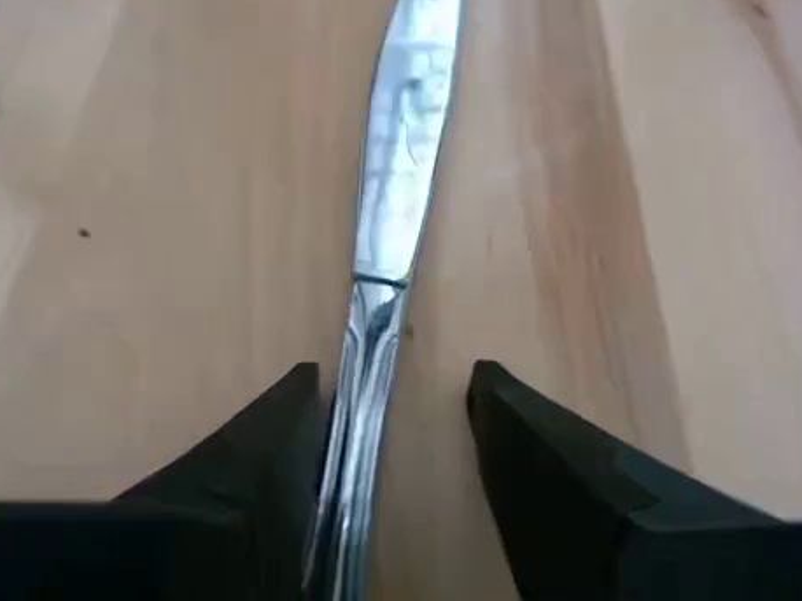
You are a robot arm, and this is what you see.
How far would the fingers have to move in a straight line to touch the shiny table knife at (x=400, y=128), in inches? Measured from the fingertips, the shiny table knife at (x=400, y=128) is 1.9 in away.
